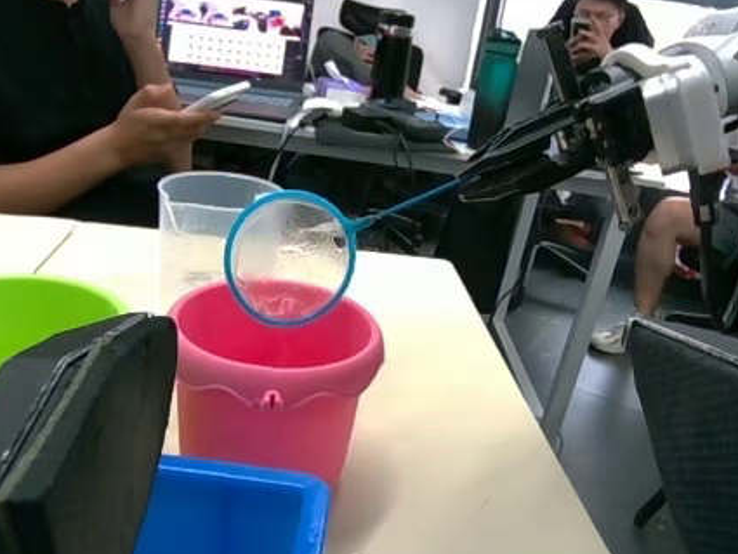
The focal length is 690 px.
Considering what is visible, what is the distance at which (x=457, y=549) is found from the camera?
1.174 feet

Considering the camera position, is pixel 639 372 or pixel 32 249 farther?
pixel 32 249

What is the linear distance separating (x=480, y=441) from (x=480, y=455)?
0.014 metres

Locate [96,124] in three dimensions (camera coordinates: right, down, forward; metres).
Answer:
(-0.408, -0.227, 1.031)

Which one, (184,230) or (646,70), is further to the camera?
(184,230)

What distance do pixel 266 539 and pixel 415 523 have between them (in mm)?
132

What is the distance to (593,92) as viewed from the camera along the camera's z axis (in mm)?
364

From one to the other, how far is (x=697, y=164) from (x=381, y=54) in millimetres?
1246

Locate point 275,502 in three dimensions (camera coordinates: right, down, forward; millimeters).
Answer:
(-36, 86, 255)

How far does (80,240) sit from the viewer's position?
2.278 feet

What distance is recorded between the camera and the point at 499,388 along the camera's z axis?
49.3cm

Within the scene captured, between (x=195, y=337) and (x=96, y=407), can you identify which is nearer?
(x=96, y=407)

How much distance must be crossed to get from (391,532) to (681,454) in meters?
0.301

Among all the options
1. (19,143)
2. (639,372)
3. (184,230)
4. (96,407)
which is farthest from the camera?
(19,143)

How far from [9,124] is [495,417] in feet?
2.636

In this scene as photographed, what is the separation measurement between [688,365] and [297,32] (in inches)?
58.58

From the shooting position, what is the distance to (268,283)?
366 mm

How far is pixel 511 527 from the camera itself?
1.246ft

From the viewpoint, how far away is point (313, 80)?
1.586 meters

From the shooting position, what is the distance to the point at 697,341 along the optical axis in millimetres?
84

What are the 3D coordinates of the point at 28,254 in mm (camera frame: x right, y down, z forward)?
(-321, -21, 646)

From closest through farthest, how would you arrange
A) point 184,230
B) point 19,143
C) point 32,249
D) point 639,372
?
point 639,372 → point 184,230 → point 32,249 → point 19,143

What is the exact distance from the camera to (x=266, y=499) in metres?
0.255
